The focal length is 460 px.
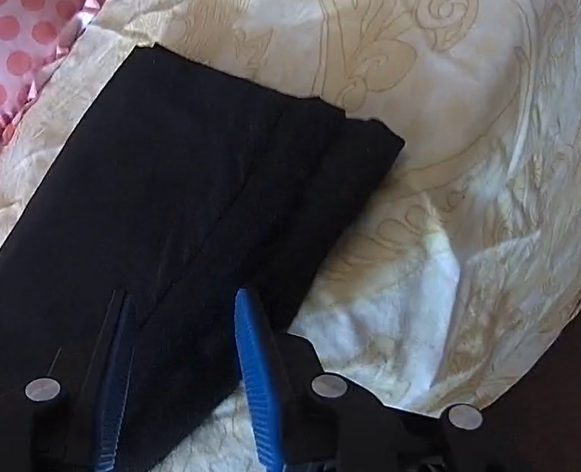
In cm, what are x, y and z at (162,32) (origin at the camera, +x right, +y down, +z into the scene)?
(-7.9, -13.2, 26.7)

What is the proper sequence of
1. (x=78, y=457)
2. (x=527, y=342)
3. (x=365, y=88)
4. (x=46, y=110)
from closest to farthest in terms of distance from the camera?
1. (x=78, y=457)
2. (x=365, y=88)
3. (x=527, y=342)
4. (x=46, y=110)

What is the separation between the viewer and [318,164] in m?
0.140

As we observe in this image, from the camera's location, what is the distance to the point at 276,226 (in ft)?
0.462

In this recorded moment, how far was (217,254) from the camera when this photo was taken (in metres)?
0.149

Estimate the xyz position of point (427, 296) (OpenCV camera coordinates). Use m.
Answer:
(0.041, 0.018, 0.130)

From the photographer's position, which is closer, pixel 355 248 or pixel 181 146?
pixel 355 248

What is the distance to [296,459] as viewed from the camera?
6.9 cm

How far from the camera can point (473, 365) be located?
0.189m

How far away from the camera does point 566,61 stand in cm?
15.1

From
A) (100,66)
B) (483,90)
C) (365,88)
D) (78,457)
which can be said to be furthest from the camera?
(100,66)

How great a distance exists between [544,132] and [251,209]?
118 millimetres

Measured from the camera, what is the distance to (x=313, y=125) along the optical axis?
148 mm

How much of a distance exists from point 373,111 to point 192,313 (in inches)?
3.40

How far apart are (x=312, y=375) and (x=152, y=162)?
5.28 inches

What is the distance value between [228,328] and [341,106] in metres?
0.082

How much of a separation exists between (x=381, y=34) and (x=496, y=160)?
0.061 metres

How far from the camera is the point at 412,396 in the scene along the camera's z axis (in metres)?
0.142

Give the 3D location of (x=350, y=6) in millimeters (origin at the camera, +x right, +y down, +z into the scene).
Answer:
(28, -91, 169)

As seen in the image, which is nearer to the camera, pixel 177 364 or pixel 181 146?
pixel 177 364

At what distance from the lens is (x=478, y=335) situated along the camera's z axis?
17.9 centimetres

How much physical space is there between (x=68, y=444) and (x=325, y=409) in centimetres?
4.5
